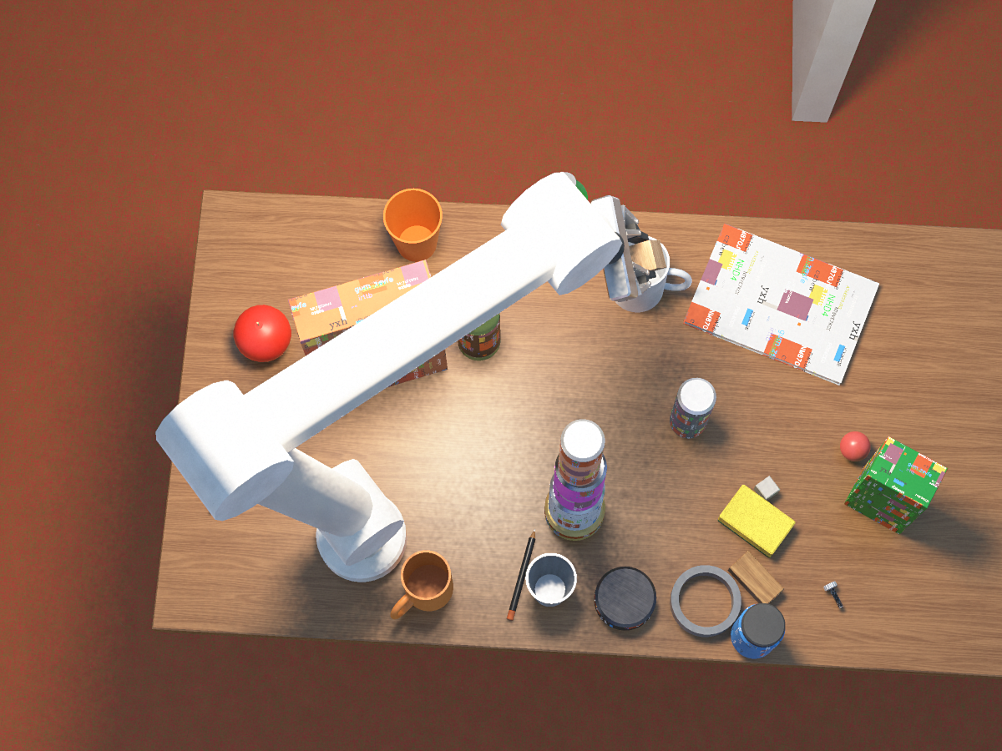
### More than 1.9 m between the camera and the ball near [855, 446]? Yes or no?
yes

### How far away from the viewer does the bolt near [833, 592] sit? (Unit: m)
about 2.39 m

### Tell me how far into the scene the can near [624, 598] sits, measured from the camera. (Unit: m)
about 2.37 m

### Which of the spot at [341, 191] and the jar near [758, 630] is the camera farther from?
the spot at [341, 191]

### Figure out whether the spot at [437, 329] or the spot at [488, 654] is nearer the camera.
the spot at [437, 329]

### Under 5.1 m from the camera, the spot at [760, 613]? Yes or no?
yes

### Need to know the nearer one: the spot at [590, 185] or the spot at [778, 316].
the spot at [778, 316]

